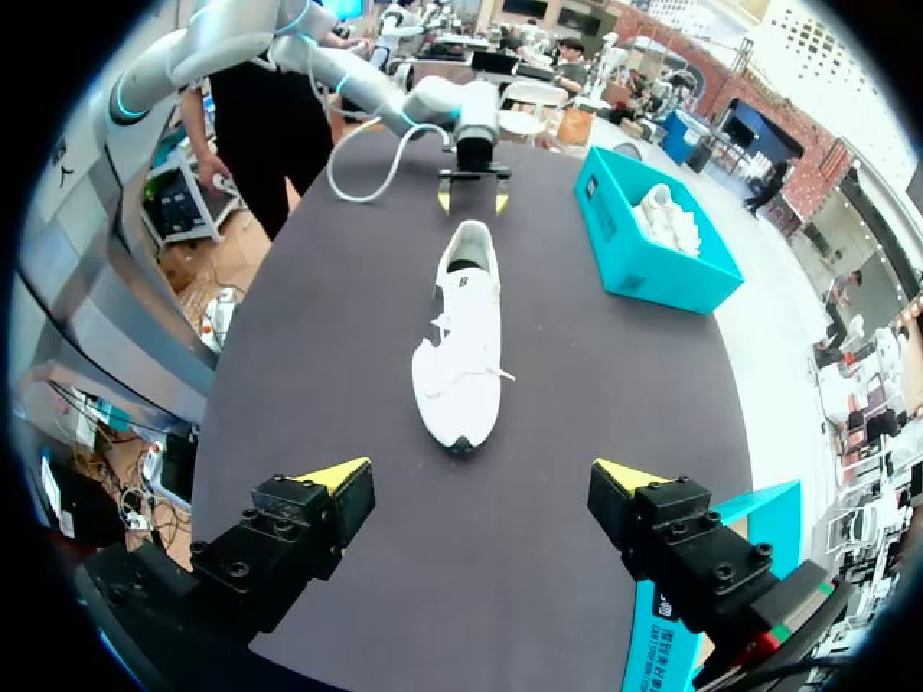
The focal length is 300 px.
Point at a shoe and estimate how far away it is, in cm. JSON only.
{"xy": [456, 371], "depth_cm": 33.0}
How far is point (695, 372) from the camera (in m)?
0.48
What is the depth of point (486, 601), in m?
0.28
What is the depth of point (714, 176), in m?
3.48
